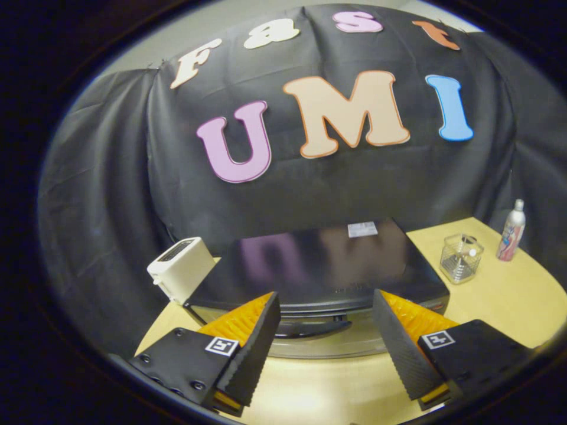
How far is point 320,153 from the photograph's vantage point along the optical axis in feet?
1.857

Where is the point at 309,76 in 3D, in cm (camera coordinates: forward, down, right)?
(46.5, -49.9, 4.9)

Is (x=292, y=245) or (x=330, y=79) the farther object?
(x=330, y=79)

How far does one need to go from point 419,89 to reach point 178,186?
40.57 inches

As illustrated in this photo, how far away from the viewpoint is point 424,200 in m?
0.543

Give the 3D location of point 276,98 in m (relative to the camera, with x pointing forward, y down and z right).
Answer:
(0.528, -0.424, -0.046)

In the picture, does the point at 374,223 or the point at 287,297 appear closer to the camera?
the point at 287,297

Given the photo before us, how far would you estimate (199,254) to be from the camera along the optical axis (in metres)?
0.576

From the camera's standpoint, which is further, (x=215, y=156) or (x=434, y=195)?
(x=215, y=156)

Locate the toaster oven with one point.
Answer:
[321,268]

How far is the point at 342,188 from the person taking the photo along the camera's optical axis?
0.603 meters

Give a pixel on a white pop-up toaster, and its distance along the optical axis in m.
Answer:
[181, 268], 0.478 m

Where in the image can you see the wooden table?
(510, 300)

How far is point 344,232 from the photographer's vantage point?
32.0cm

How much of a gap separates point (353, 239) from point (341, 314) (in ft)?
0.507

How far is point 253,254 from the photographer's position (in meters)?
0.321

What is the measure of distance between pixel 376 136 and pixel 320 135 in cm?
17.3

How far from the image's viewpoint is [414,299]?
0.138 m

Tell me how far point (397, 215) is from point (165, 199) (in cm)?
100.4

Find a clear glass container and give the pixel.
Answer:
(460, 258)

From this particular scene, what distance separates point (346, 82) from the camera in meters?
0.446
